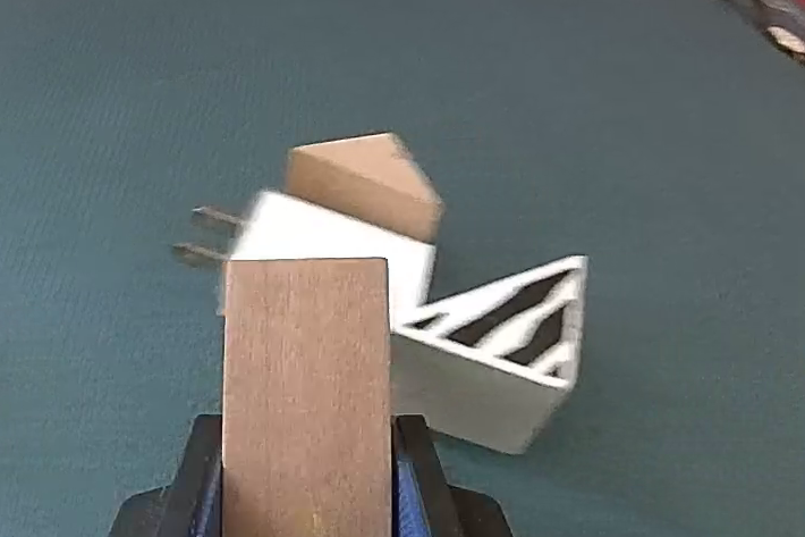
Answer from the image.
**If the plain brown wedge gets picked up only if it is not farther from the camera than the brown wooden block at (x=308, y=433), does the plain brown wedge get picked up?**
no

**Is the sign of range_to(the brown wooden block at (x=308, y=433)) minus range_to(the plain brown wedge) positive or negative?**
negative

